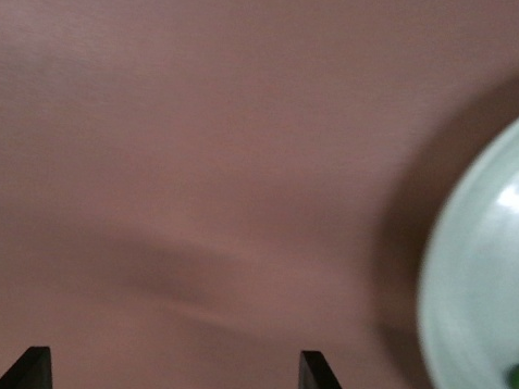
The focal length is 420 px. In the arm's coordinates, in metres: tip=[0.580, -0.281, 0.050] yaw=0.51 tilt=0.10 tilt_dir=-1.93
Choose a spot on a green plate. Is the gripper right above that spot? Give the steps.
Green plate: at (471, 303)
Going straight down, the gripper lands at: (190, 314)
Offset right in the image ≈ 0.137 m
Offset up in the image ≈ 0.009 m
Image right, in the arm's axes = (cos(yaw), sin(yaw)) = (cos(0.51), sin(0.51)) = (0.873, 0.488)
Image up, in the arm's axes = (-sin(yaw), cos(yaw)) = (-0.488, 0.873)
Move = offset right · image right + offset up · image up = 0.137 · (0.873, 0.488) + 0.009 · (-0.488, 0.873) = (0.115, 0.075) m
Target = tip + move = (0.580, -0.281) + (0.115, 0.075) = (0.695, -0.206) m
Distance to move = √(0.115² + 0.075²) = 0.137 m
Lined up (within 0.02 m)? 0.137 ≥ 0.02, so no
